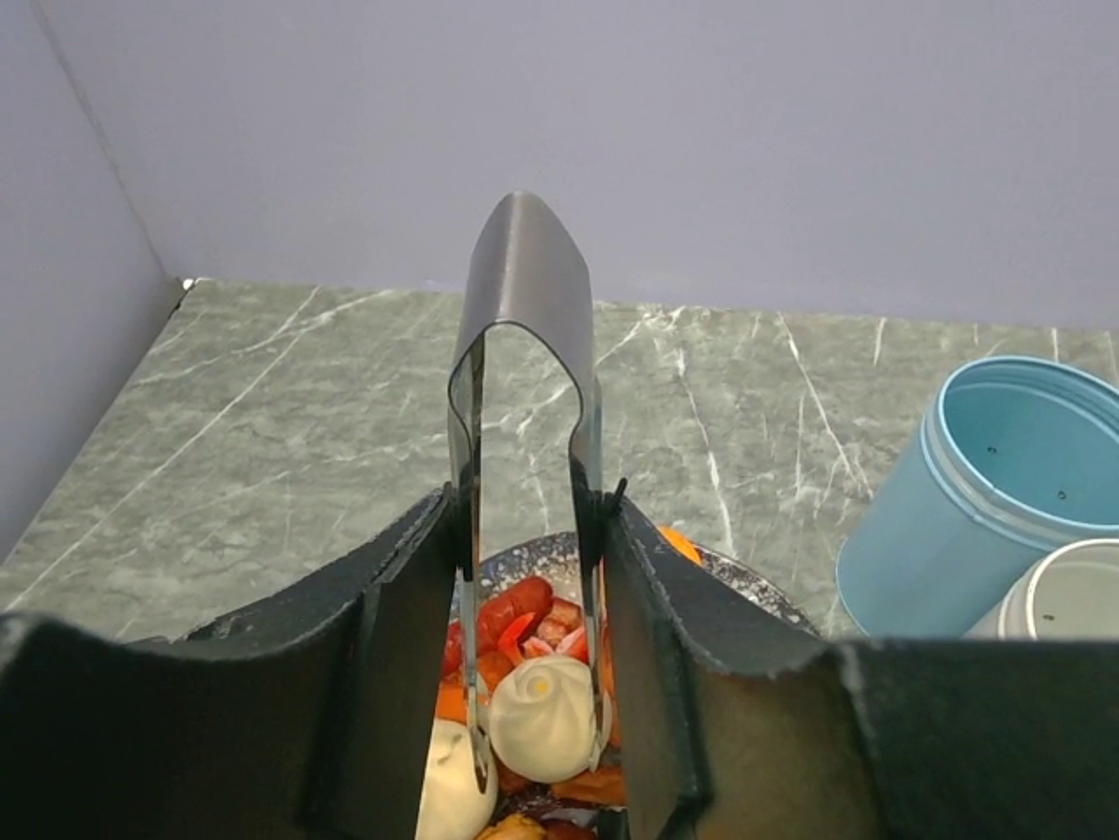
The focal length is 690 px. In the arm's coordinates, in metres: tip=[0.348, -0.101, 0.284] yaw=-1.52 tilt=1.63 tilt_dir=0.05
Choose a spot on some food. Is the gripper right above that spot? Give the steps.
Food: pixel (542, 707)
Spot straight below the gripper: (526, 804)
Gap right in the picture ≈ 0.006 m
Gap up in the picture ≈ 0.028 m
Picture right, in the arm's axes = (cos(yaw), sin(yaw)) = (cos(-1.52), sin(-1.52)) = (0.051, -0.999)
Picture up, in the arm's axes = (-sin(yaw), cos(yaw)) = (0.999, 0.051)
Move = gap right × picture right + gap up × picture up = 0.006 × (0.051, -0.999) + 0.028 × (0.999, 0.051) = (0.028, -0.005) m
New position = tip + move = (0.348, -0.101) + (0.028, -0.005) = (0.376, -0.106) m
Length of the move = √(0.028² + (-0.005)²) = 0.028 m
Lined up (within 0.02 m)? 0.028 ≥ 0.02, so no
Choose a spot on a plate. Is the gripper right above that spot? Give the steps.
Plate: pixel (549, 555)
Spot straight below the gripper: (526, 804)
Gap right in the picture ≈ 0.008 m
Gap up in the picture ≈ 0.143 m
Picture right, in the arm's axes = (cos(yaw), sin(yaw)) = (cos(-1.52), sin(-1.52)) = (0.051, -0.999)
Picture up, in the arm's axes = (-sin(yaw), cos(yaw)) = (0.999, 0.051)
Move = gap right × picture right + gap up × picture up = 0.008 × (0.051, -0.999) + 0.143 × (0.999, 0.051) = (0.143, -0.001) m
New position = tip + move = (0.348, -0.101) + (0.143, -0.001) = (0.491, -0.102) m
Length of the move = √(0.143² + (-0.001)²) = 0.143 m
Lined up (within 0.02 m)? 0.143 ≥ 0.02, so no
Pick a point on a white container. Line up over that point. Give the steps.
White container: pixel (1067, 599)
Spot straight below the gripper: (526, 804)
Gap right in the picture ≈ 0.241 m
Gap up in the picture ≈ 0.066 m
Picture right, in the arm's axes = (cos(yaw), sin(yaw)) = (cos(-1.52), sin(-1.52)) = (0.051, -0.999)
Picture up, in the arm's axes = (-sin(yaw), cos(yaw)) = (0.999, 0.051)
Move = gap right × picture right + gap up × picture up = 0.241 × (0.051, -0.999) + 0.066 × (0.999, 0.051) = (0.078, -0.237) m
New position = tip + move = (0.348, -0.101) + (0.078, -0.237) = (0.426, -0.338) m
Length of the move = √(0.078² + (-0.237)²) = 0.250 m
Lined up to begin with (within 0.02 m)? 0.250 ≥ 0.02, so no
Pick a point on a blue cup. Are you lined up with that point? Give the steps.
Blue cup: pixel (950, 511)
Spot straight below the gripper: (526, 804)
Gap right in the picture ≈ 0.194 m
Gap up in the picture ≈ 0.102 m
Picture right, in the arm's axes = (cos(yaw), sin(yaw)) = (cos(-1.52), sin(-1.52)) = (0.051, -0.999)
Picture up, in the arm's axes = (-sin(yaw), cos(yaw)) = (0.999, 0.051)
Move = gap right × picture right + gap up × picture up = 0.194 × (0.051, -0.999) + 0.102 × (0.999, 0.051) = (0.112, -0.189) m
New position = tip + move = (0.348, -0.101) + (0.112, -0.189) = (0.460, -0.290) m
Length of the move = √(0.112² + (-0.189)²) = 0.220 m
Lined up (within 0.02 m)? 0.220 ≥ 0.02, so no
